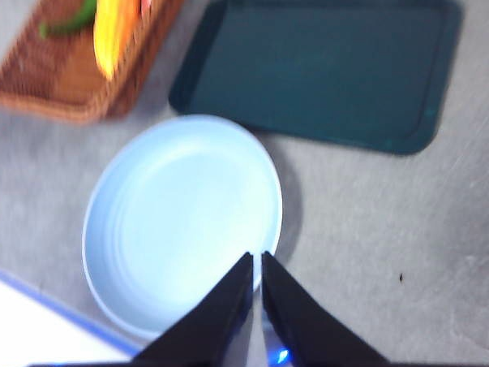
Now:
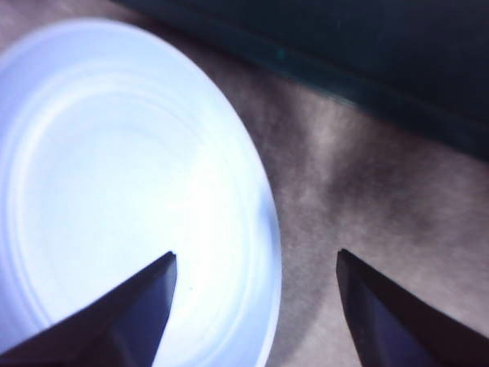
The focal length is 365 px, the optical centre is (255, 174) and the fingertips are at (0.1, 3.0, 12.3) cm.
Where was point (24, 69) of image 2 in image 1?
[154, 141]
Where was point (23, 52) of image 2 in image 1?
[153, 134]
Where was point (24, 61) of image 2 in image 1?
[154, 137]
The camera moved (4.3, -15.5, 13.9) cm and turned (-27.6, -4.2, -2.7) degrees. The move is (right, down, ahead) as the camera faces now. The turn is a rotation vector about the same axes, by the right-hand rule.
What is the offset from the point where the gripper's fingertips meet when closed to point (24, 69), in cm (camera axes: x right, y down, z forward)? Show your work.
Same point in image 1: (154, 141)
Lens distortion: small
Corrected for the turn = (154, 141) rotated by (27.6, 4.2, 2.7) degrees = (173, -64)
Disparity in x = 173 − 24 = 149 px
Pixels from centre = 173 − 255 = -82 px
Depth = (focal length × move right − pixels from centre × move ahead) / disparity = (365 × 4.3 − (-82) × 13.9) / 149 = (1569.5 − (-1139.8)) / 149 = 2709.3 / 149 = 18.2 cm
Right of the camera = (x − centre x) × depth / focal length = (24 − 255) × 18.2 / 365 = -11.5 cm
Down from the camera = (y − centre y) × depth / focal length = (69 − 174) × 18.2 / 365 = -5.2 cm
From the fingertips = (right, down, depth) − fingertips = (-11.5, -5.2, 18.2) − (0.1, 3.0, 12.3) = (-11.6, -8.2, 5.9) cm
Would closing now pinch that exact spot? no
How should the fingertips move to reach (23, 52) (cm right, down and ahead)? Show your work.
Same point in image 1: (153, 134)
Lens distortion: small
Corrected for the turn = (153, 134) rotated by (27.6, 4.2, 2.7) degrees = (172, -73)
Disparity in x = 172 − 23 = 149 px
Pixels from centre = 172 − 255 = -83 px
Depth = (focal length × move right − pixels from centre × move ahead) / disparity = (365 × 4.3 − (-83) × 13.9) / 149 = (1569.5 − (-1153.7)) / 149 = 2723.2 / 149 = 18.3 cm
Right of the camera = (x − centre x) × depth / focal length = (23 − 255) × 18.3 / 365 = -11.6 cm
Down from the camera = (y − centre y) × depth / focal length = (52 − 174) × 18.3 / 365 = -6.1 cm
From the fingertips = (right, down, depth) − fingertips = (-11.6, -6.1, 18.3) − (0.1, 3.0, 12.3) = (-11.7, -9.1, 6.0) cm
Would closing now pinch that exact spot? no
